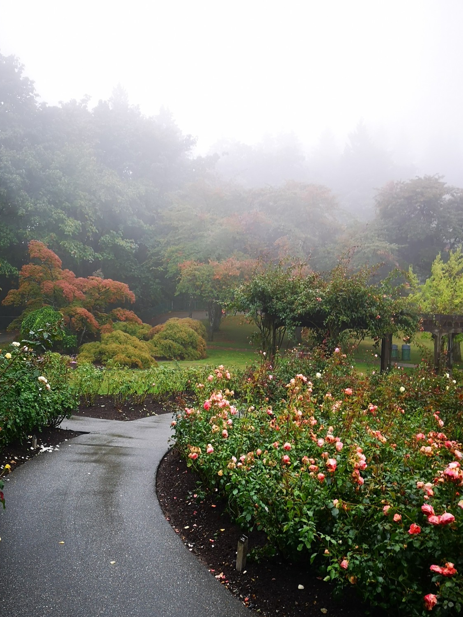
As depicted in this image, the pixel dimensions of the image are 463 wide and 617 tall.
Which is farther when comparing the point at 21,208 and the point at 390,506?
the point at 21,208

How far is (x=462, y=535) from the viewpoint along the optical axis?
179 centimetres

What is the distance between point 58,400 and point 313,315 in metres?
5.20

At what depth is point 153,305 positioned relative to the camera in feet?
72.3

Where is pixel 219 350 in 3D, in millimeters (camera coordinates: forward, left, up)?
(17534, 477, -1683)

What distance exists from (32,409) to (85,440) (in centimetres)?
106

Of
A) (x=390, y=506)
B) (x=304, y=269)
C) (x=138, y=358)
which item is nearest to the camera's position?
(x=390, y=506)

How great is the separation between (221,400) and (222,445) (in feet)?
1.88

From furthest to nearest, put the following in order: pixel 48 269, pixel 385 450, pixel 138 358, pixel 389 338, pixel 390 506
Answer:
pixel 48 269, pixel 138 358, pixel 389 338, pixel 385 450, pixel 390 506

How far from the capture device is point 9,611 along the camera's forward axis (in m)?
2.02

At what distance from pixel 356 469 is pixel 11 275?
708 inches

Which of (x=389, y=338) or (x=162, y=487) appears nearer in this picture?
(x=162, y=487)

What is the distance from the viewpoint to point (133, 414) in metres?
6.91

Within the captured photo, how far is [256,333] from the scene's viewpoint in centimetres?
1049

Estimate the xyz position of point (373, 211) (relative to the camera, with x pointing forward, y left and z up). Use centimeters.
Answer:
(3134, -951, 644)

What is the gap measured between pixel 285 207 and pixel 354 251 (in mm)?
3843

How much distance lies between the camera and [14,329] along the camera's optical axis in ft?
48.8

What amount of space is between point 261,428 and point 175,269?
15.1m

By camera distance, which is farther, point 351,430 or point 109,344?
point 109,344

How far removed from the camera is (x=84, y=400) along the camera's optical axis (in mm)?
7302

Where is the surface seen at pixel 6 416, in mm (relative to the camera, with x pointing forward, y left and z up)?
(3780, 1999, -960)

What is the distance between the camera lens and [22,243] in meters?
17.7

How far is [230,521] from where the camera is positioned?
308cm
